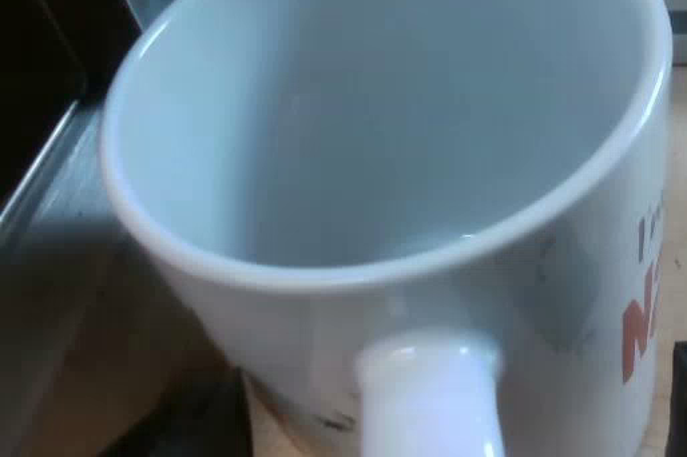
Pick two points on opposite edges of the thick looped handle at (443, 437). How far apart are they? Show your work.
Actual size ~ 1.7 cm
Edge pixels: (361, 440), (501, 435)
Apparent size = sqrt((501 - 361)**2 + (440 - 435)**2) = 140 px
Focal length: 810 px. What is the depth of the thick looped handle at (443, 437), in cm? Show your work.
Distance from the camera = focal length * actual size / apparent size = 810 * 1.7 / 140 = 9.8 cm
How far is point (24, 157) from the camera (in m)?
0.18
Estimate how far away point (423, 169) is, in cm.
18.3
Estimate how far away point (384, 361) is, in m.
0.10
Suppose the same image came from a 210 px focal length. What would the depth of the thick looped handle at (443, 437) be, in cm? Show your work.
Distance from the camera = focal length * actual size / apparent size = 210 * 1.7 / 140 = 2.5 cm
